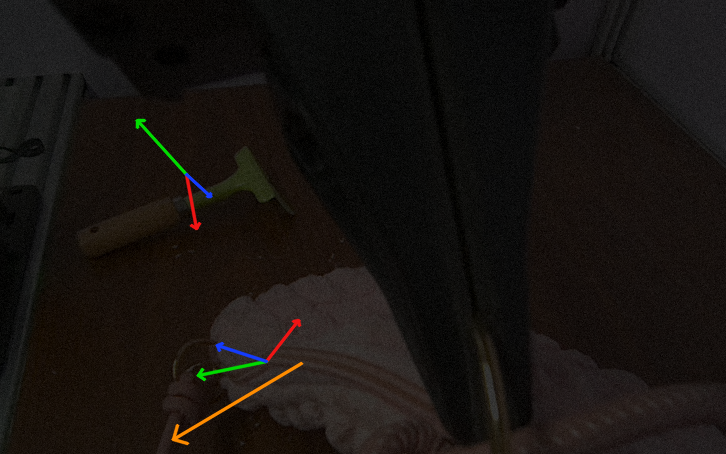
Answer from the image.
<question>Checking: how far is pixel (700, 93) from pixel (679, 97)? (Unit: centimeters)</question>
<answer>~3.3 centimeters.</answer>
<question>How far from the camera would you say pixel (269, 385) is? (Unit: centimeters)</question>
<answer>~24.2 centimeters.</answer>
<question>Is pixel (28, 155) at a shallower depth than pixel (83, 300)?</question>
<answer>No.</answer>
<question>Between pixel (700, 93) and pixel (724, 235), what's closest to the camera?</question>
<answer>Pixel (724, 235).</answer>
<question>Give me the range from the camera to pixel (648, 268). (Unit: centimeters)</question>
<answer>~47.1 centimeters.</answer>
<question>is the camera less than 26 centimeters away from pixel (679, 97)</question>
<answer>No.</answer>
